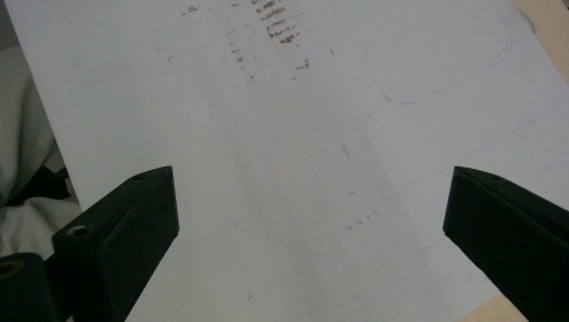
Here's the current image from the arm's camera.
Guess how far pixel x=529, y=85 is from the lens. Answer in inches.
12
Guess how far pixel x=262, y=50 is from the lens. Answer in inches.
12
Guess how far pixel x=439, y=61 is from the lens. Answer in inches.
12
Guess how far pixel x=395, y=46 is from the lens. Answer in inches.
12
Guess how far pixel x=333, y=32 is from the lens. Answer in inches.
12
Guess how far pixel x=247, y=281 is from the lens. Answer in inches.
10
